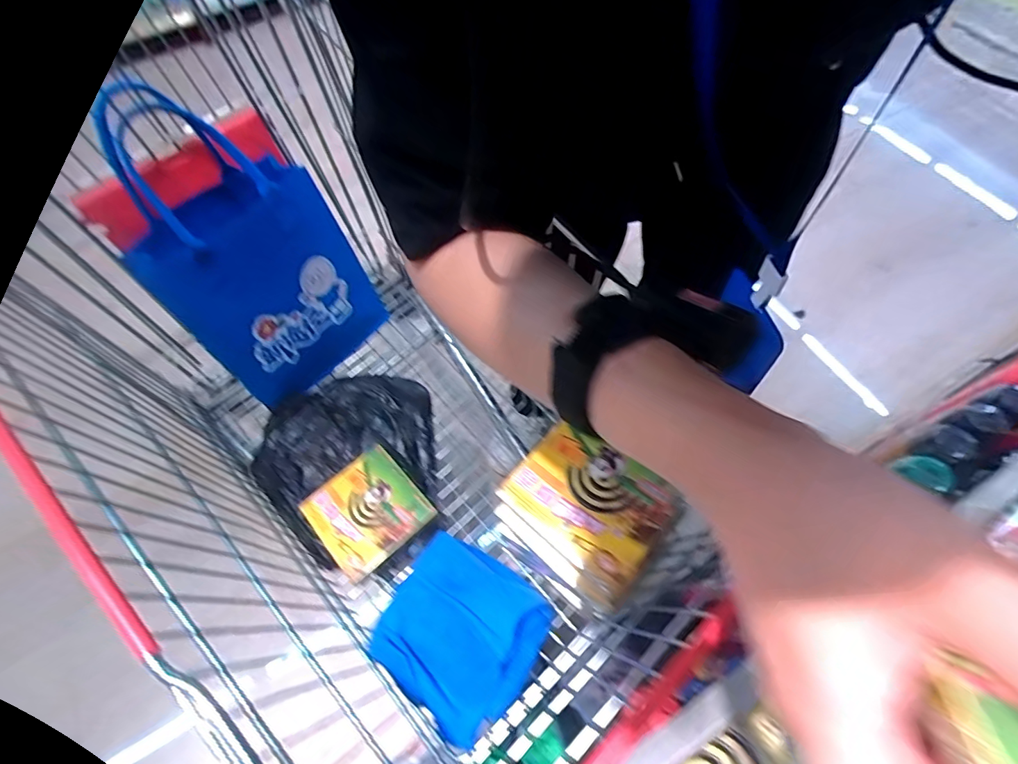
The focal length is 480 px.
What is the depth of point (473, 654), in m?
0.544
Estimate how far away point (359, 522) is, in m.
0.658
